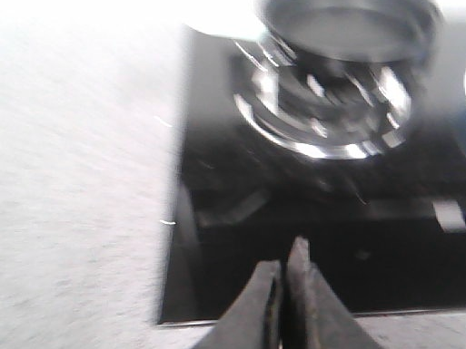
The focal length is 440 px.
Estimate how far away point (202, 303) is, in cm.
30.4
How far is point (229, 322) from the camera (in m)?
0.083
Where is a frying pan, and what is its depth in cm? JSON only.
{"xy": [333, 35], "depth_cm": 41.8}
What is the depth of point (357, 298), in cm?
30.8
